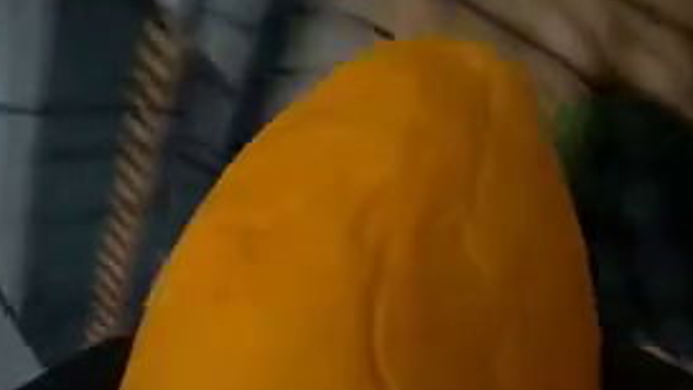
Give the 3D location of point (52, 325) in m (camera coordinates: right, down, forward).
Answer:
(-0.936, 0.413, 2.550)

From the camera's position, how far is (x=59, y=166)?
2283 mm

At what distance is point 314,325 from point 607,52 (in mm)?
211

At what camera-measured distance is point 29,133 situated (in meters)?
2.384

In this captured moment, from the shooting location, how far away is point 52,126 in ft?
7.445

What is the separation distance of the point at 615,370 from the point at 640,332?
177mm

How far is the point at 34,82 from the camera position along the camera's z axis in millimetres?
2295

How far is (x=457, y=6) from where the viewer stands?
28.9cm

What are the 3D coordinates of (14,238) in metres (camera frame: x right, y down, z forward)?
(-1.080, 0.140, 2.610)

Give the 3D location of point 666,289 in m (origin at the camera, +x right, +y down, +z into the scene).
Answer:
(0.097, 0.029, 0.256)

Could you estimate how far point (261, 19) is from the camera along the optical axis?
350 mm

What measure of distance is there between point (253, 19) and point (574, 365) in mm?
295

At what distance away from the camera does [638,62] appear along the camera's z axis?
24.9 cm

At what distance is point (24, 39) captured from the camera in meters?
2.275

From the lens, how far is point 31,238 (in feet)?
8.256
